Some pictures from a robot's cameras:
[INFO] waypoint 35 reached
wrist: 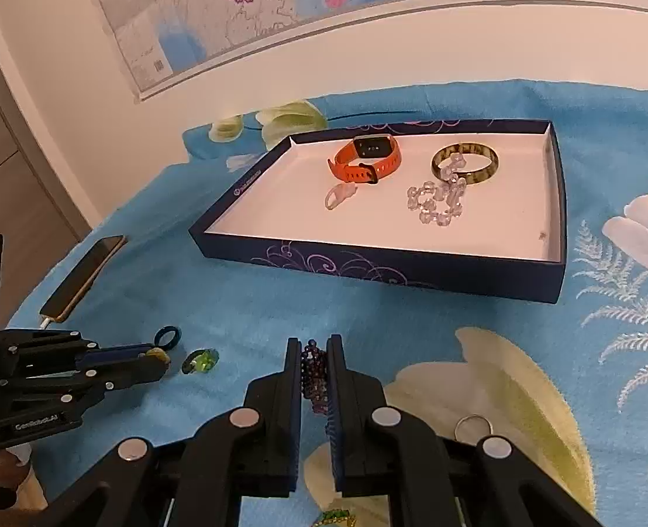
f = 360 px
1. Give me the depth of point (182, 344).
9.8 inches.
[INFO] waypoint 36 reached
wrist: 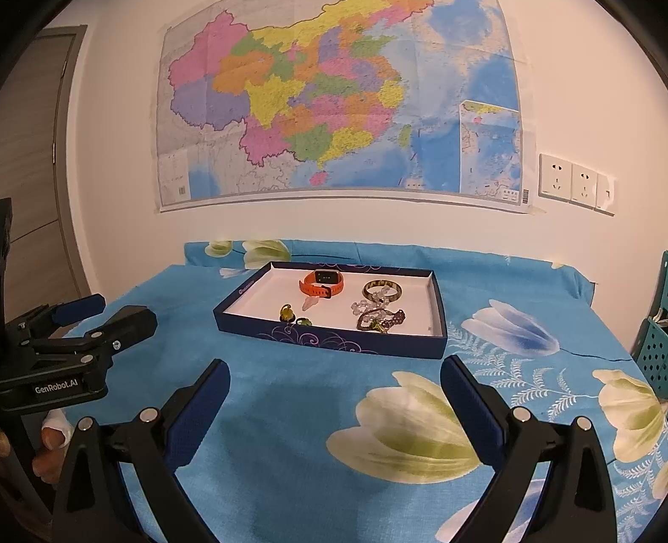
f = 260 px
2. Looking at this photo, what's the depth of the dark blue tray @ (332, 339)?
11.3 inches.
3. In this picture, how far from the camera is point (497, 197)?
16.6 inches.
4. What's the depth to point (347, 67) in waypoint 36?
15.5 inches.
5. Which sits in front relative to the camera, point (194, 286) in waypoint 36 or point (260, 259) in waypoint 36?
Point (194, 286) in waypoint 36.
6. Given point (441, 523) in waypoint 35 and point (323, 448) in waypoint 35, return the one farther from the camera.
Point (323, 448) in waypoint 35.
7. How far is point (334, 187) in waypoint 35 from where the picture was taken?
13.4 inches.
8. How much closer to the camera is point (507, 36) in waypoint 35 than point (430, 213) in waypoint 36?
7.1 inches.
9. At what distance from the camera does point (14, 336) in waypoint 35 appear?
7.4 inches.
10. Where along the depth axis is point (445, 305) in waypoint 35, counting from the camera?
7.9 inches.
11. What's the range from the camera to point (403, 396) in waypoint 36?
8.7 inches.
